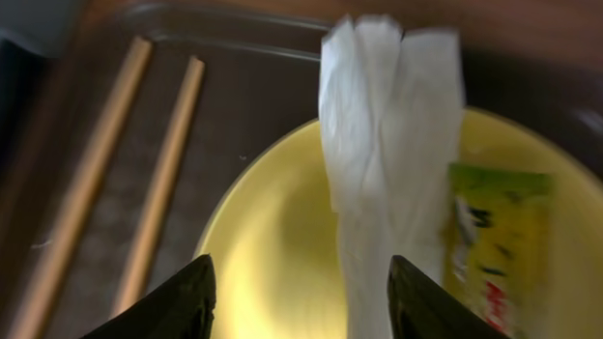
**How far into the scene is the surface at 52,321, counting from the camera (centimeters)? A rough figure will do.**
Depth: 15 cm.

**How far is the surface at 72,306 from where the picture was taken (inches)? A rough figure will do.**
The depth is 6 in.

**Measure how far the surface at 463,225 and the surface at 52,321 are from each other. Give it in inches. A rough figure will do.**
8 in or so.

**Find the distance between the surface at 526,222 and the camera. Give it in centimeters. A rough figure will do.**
Its depth is about 14 cm.

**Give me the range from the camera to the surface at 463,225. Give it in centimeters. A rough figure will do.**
It's roughly 15 cm from the lens.

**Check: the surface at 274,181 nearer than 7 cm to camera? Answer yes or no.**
no

